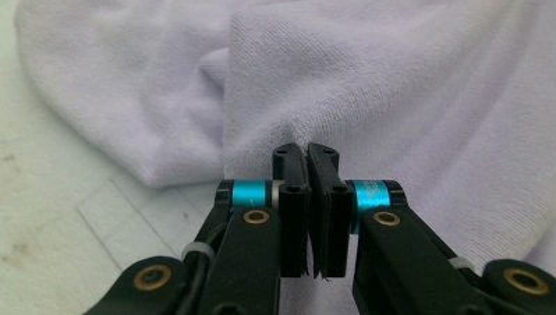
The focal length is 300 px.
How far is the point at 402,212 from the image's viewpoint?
7.5 centimetres

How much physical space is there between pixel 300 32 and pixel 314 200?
0.069 meters

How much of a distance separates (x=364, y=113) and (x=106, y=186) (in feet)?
0.410

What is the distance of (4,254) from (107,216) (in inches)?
1.80

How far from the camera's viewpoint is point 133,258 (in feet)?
0.425

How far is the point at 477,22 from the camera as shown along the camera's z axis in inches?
6.22

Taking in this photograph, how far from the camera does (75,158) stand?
0.509ft

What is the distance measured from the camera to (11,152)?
159 millimetres

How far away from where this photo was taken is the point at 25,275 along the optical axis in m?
0.128

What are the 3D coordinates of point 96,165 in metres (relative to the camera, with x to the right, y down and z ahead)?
(-0.093, 0.004, 0.153)

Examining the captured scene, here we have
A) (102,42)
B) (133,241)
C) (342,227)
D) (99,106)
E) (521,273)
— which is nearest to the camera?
(521,273)

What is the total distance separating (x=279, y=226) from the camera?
0.228 ft

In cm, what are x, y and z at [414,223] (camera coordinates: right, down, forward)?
(3.2, 1.5, 7.1)

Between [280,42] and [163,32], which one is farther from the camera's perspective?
[163,32]

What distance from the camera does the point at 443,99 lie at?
0.145 meters

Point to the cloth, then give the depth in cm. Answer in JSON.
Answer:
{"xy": [368, 92], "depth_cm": 11.3}

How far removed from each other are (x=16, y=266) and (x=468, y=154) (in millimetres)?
209

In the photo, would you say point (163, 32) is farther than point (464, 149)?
Yes
